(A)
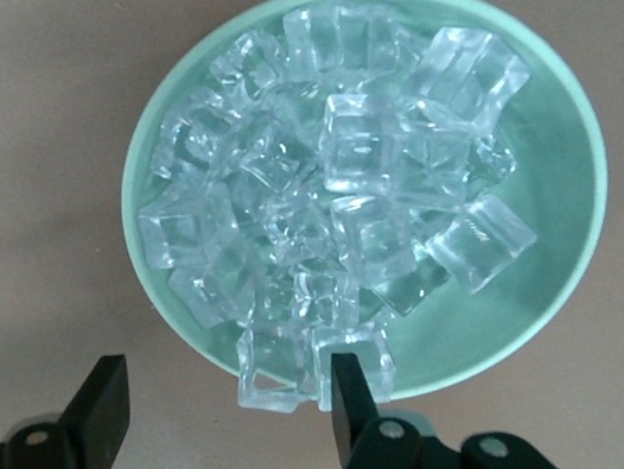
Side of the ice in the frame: right.
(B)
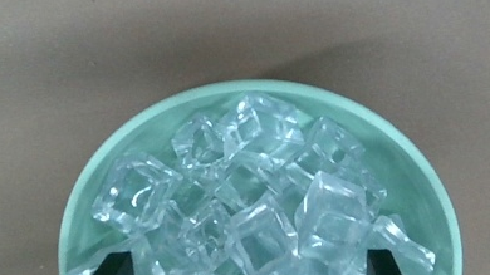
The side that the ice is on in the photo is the left.
